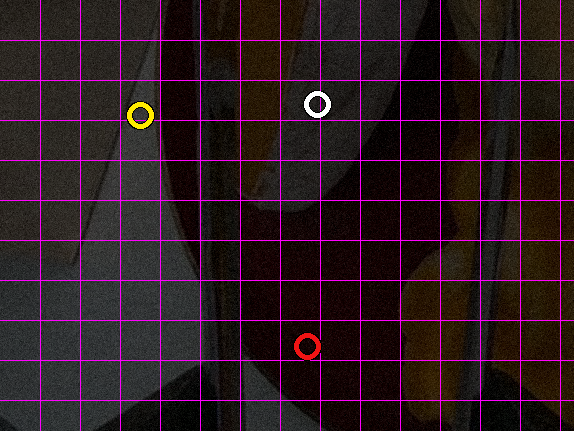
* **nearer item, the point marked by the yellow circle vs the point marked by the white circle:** the point marked by the white circle
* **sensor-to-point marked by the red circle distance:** 30.3 cm
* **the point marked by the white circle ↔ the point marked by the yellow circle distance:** 16.4 cm
